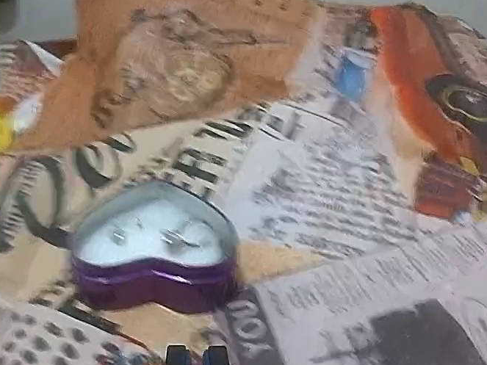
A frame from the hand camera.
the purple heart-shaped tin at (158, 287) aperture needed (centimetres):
9.9
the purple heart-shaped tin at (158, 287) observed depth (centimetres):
25.9
